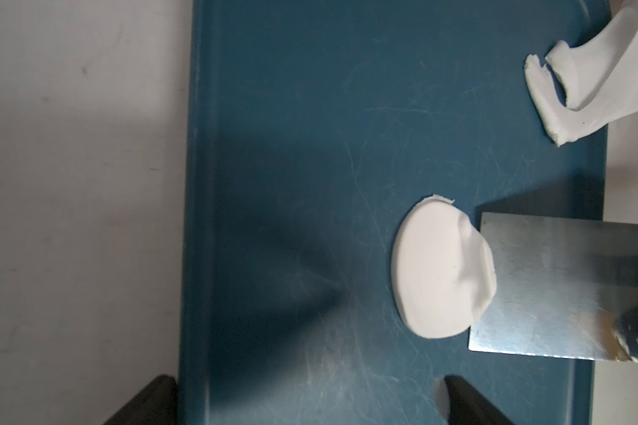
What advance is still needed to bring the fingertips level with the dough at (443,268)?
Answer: About 5.6 centimeters.
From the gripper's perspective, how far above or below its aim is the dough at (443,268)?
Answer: Up: 0.5 centimeters.
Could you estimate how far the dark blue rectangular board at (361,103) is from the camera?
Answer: About 12.5 centimeters.
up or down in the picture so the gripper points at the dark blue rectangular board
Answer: Up.
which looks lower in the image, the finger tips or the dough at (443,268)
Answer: The finger tips.
